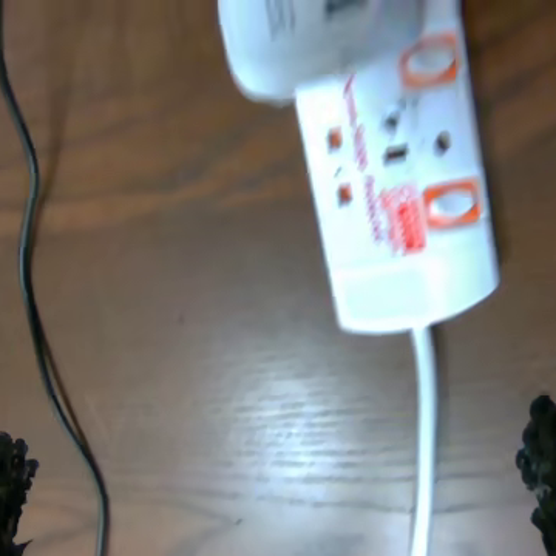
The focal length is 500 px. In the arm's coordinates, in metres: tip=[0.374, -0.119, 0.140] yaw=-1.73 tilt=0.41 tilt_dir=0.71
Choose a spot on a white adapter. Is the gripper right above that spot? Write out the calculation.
White adapter: pixel (359, 56)
Going straight down, the gripper lands at: (347, 310)
Gap right in the picture ~ 0.005 m
Gap up in the picture ~ 0.094 m
Picture right, in the arm's axes = (cos(yaw), sin(yaw)) = (cos(-1.73), sin(-1.73)) = (-0.159, -0.987)
Picture up, in the arm's axes = (-sin(yaw), cos(yaw)) = (0.987, -0.159)
Move = gap right * picture right + gap up * picture up = 0.005 * (-0.159, -0.987) + 0.094 * (0.987, -0.159) = (0.092, -0.020) m
Target = tip + move = (0.374, -0.119) + (0.092, -0.020) = (0.466, -0.139) m
Distance to move = sqrt(0.092**2 + (-0.020)**2) = 0.094 m
Lined up (within 0.02 m)? 0.094 >= 0.02, so no
